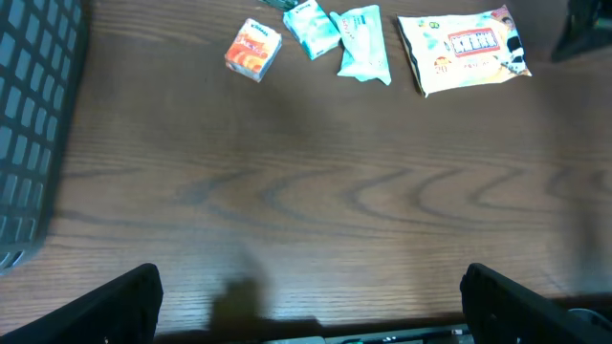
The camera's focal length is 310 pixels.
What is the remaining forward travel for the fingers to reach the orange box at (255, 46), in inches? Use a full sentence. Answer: The approach depth from the fingertips to the orange box at (255, 46) is about 14.8 inches.
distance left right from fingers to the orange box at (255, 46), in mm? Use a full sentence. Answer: The horizontal offset in the image from the tool tip to the orange box at (255, 46) is 71 millimetres left.
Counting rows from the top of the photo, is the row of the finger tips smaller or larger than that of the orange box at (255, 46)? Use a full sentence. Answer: The row number is larger for the finger tips.
